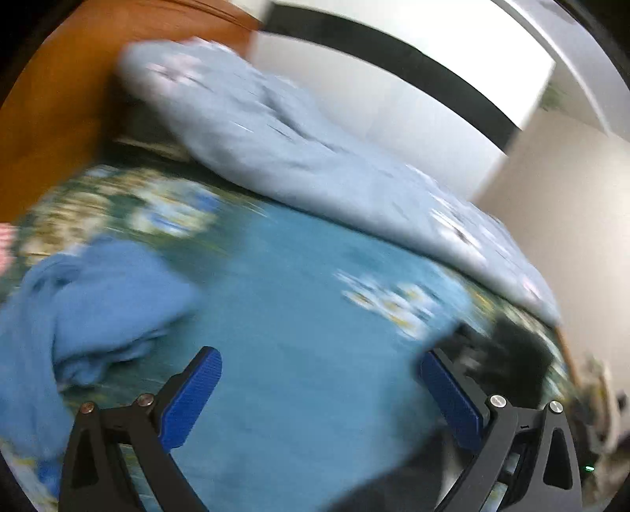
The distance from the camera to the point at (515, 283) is six hundred twenty-six millimetres.
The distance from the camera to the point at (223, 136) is four hundred four millimetres.
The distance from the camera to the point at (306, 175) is five hundred four millimetres.
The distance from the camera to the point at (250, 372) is two hundred fifty-three millimetres.
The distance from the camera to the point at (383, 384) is three hundred four millimetres.
